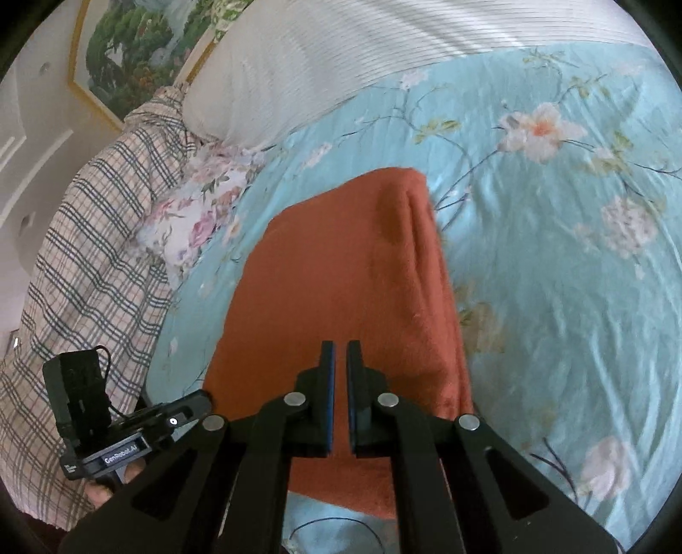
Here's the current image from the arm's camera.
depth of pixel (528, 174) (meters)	0.169
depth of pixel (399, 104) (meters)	0.355
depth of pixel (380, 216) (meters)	0.201
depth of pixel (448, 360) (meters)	0.115
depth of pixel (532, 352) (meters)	0.105
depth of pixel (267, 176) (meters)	0.556
